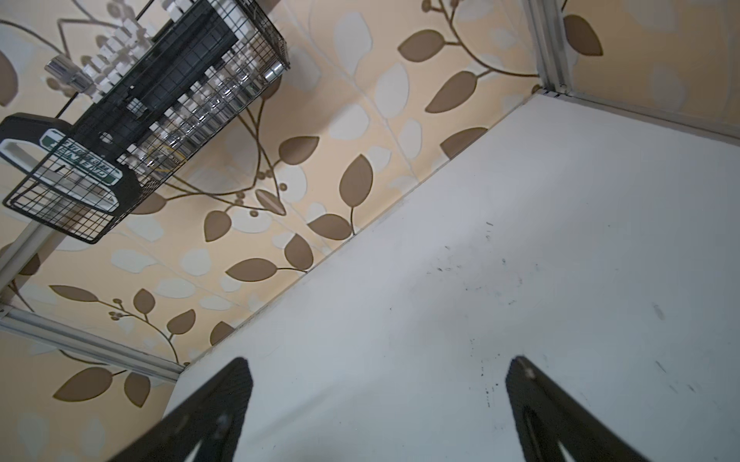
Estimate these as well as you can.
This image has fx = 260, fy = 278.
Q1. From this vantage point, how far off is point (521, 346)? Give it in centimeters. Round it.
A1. Maybe 28 cm.

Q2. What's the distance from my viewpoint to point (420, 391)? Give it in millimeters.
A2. The camera is 313 mm from point (420, 391).

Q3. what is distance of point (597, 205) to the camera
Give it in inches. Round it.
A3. About 13 in.

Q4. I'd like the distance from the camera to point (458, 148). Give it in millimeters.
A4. It's about 569 mm away.

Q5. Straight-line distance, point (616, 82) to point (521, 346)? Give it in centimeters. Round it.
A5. Around 38 cm, point to point.

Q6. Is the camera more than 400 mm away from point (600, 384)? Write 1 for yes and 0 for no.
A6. 0

